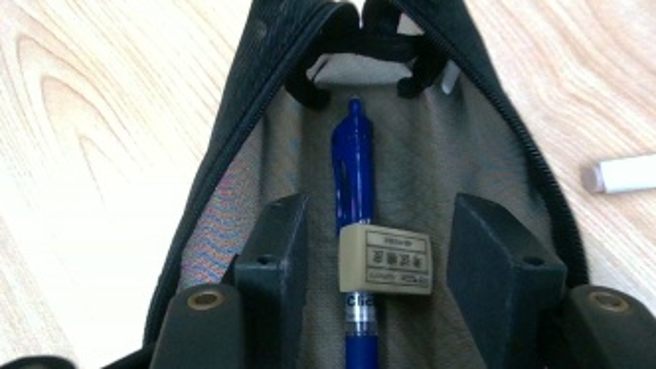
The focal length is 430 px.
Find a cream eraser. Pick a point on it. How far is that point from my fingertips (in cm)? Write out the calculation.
Where the fingertips would meet: at (371, 235), depth ≈ 11.2 cm
Cream eraser: at (382, 253), depth ≈ 15.0 cm
Forward = object depth - fingertip depth = 15.0 - 11.2 = 3.8 cm
Right of the fingertips ≈ 0.7 cm
Down from the fingertips ≈ 0.8 cm
Distance = √(forward² + right² + down²) = √(3.8² + 0.7² + 0.8²) = 3.9 cm
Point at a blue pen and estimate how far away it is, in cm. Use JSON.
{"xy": [354, 131], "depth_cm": 17.4}
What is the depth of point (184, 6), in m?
0.20
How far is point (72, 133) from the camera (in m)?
0.19
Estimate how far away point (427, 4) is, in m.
0.11
